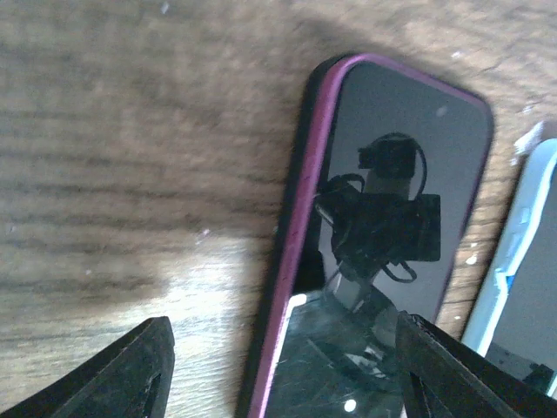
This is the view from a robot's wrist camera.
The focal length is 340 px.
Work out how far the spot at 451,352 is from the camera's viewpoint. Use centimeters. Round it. 7 centimeters
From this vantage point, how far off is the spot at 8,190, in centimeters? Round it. 9 centimeters
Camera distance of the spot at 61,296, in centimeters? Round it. 10 centimeters
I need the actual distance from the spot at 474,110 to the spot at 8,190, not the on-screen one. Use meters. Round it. 0.14 meters
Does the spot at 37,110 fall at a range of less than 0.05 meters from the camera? nope
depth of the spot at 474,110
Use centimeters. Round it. 12 centimeters
